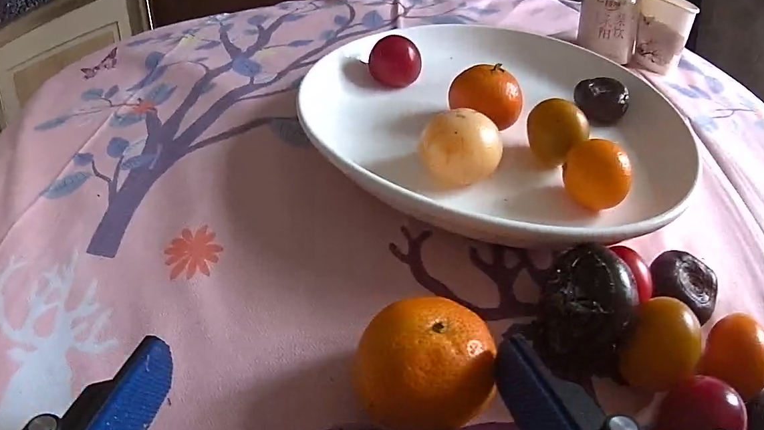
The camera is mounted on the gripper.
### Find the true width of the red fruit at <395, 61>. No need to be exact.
roughly 37 mm

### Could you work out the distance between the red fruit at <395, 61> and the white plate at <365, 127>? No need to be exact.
I'd say 61 mm.

